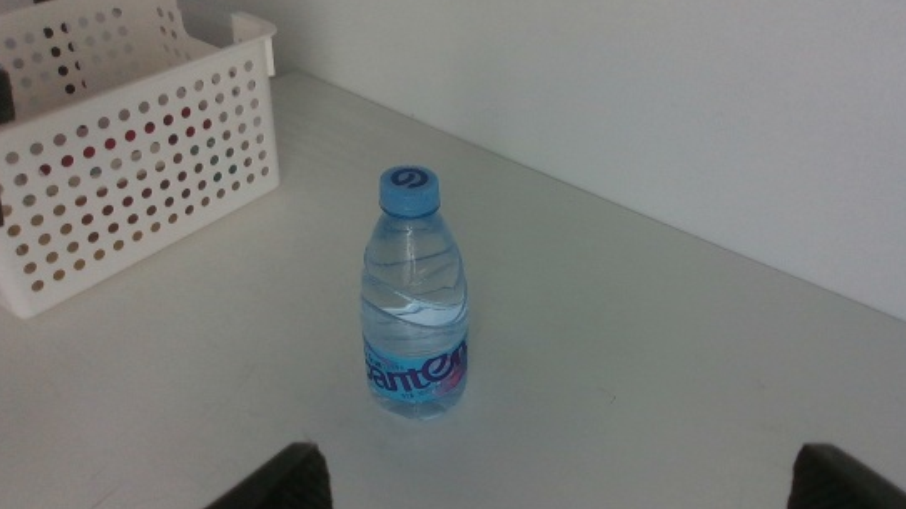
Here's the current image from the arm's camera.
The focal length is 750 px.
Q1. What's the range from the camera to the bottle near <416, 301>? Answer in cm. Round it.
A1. roughly 41 cm

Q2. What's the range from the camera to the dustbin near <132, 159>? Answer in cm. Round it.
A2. roughly 53 cm

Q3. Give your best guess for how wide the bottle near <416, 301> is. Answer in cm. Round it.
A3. roughly 6 cm

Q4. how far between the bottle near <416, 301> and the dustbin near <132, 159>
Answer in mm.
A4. roughly 266 mm

